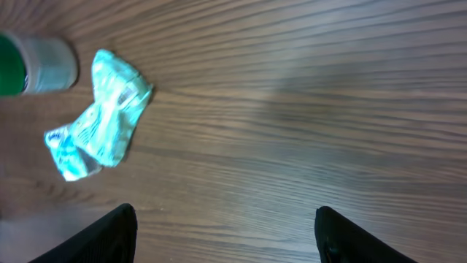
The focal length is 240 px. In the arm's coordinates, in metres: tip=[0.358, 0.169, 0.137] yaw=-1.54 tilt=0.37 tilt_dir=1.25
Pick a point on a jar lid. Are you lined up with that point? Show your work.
Jar lid: pixel (12, 64)
Going straight down, the gripper lands at: (284, 125)
Offset right in the image ≈ -0.261 m
Offset up in the image ≈ 0.053 m
Image right, in the arm's axes = (cos(yaw), sin(yaw)) = (cos(-1.54), sin(-1.54)) = (0.031, -1.000)
Image up, in the arm's axes = (-sin(yaw), cos(yaw)) = (1.000, 0.031)
Move = offset right × image right + offset up × image up = -0.261 × (0.031, -1.000) + 0.053 × (1.000, 0.031) = (0.045, 0.263) m
Target = tip + move = (0.358, 0.169) + (0.045, 0.263) = (0.403, 0.432) m
Distance to move = √(0.045² + 0.263²) = 0.267 m
Lined up (within 0.02 m)? 0.267 ≥ 0.02, so no
